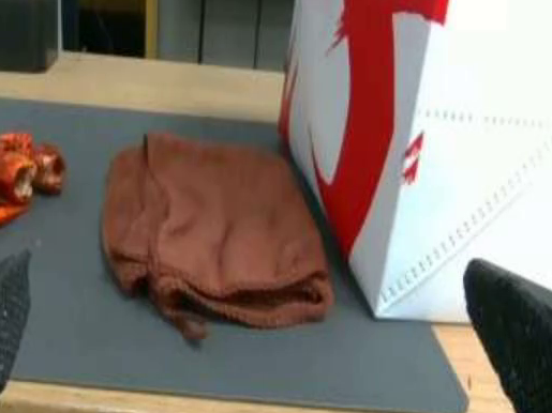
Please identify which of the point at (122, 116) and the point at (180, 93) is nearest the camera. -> The point at (122, 116)
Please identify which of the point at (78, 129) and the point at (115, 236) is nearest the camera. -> The point at (115, 236)
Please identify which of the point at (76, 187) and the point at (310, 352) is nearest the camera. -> The point at (310, 352)
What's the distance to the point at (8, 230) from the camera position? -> 34.5 cm
